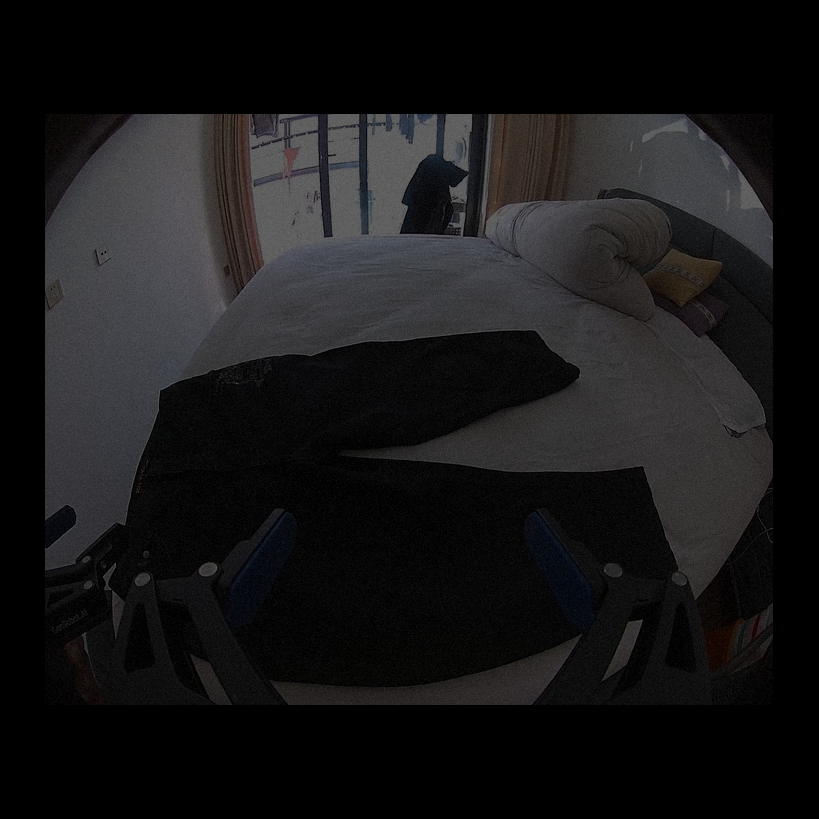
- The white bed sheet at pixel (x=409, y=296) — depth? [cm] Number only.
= 63.9
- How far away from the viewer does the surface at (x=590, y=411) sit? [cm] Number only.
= 41.3
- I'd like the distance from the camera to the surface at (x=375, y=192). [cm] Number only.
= 200.3
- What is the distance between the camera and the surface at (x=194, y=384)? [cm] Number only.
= 34.5
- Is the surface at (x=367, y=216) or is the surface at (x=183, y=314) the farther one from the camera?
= surface at (x=367, y=216)
